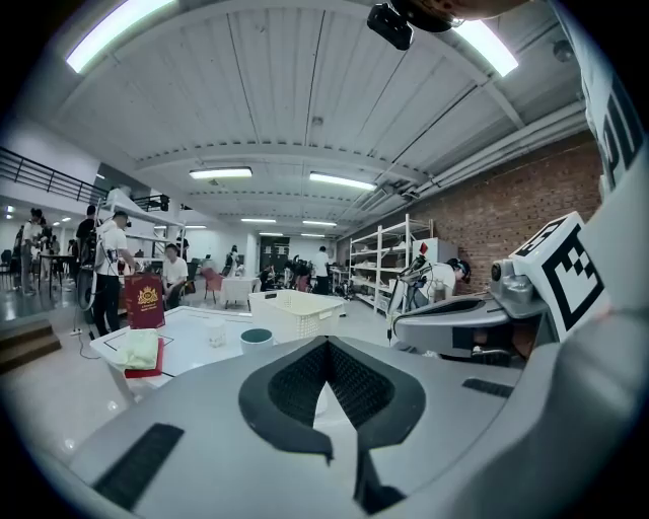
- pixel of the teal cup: (256, 338)
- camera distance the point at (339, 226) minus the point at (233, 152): 3.31 m.
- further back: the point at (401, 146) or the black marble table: Not in frame.
